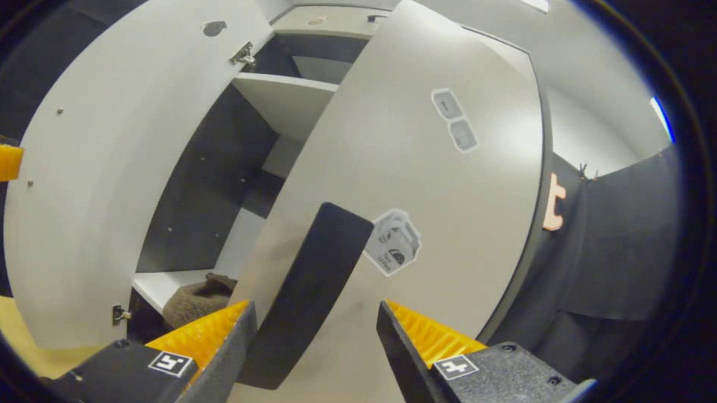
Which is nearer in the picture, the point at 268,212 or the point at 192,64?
the point at 192,64

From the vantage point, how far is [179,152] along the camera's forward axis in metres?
0.30

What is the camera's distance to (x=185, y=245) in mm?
394

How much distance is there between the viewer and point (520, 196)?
22.2cm

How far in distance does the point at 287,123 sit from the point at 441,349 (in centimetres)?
54.2

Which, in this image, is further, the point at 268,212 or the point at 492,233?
the point at 268,212

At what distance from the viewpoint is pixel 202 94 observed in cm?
29.2

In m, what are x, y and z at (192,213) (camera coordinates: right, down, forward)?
(-0.322, 0.024, 0.391)

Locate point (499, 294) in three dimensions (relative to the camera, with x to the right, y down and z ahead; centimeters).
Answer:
(15.7, 10.7, 20.9)

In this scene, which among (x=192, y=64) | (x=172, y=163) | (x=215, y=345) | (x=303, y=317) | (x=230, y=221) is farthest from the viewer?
(x=230, y=221)

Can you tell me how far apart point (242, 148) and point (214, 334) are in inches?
18.93

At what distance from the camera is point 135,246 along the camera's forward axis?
256mm

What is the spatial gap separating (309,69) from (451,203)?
0.51 metres

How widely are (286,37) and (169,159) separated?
0.36 m

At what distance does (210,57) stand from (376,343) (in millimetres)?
486

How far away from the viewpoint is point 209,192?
424 mm

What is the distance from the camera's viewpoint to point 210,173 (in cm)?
40.6

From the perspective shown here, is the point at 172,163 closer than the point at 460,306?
No

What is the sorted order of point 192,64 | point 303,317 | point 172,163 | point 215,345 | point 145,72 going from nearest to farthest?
1. point 215,345
2. point 303,317
3. point 145,72
4. point 192,64
5. point 172,163

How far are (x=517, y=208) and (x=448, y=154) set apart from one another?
10.5 cm

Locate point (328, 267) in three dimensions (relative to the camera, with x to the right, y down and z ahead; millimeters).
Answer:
(-17, 45, 140)

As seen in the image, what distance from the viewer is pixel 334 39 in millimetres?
362

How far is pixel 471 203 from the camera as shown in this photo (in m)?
0.21
